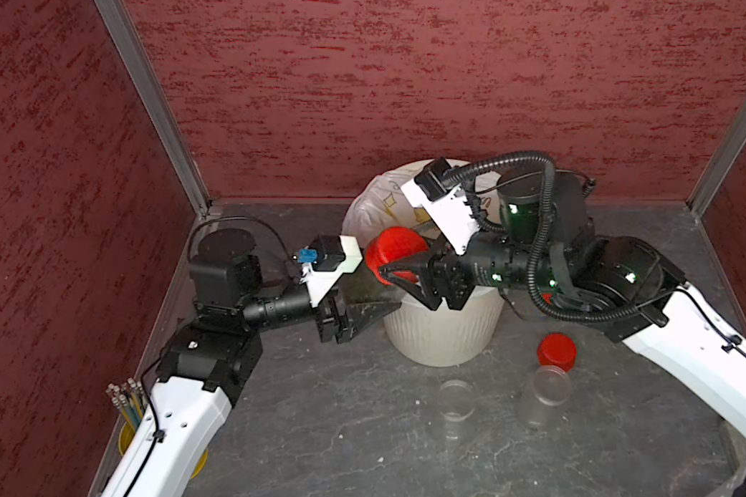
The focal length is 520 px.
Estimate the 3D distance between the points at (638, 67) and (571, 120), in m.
0.16
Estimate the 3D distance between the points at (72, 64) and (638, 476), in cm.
112.6
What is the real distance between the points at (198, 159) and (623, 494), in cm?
108.3
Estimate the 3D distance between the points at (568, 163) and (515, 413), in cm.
57.3
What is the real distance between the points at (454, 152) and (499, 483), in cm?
67.1
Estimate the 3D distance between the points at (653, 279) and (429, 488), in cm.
56.3
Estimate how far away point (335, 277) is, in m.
0.56
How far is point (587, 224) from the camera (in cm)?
46.3
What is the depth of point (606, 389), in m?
0.95
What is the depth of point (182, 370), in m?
0.51
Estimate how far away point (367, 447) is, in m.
0.88
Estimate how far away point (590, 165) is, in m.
1.18
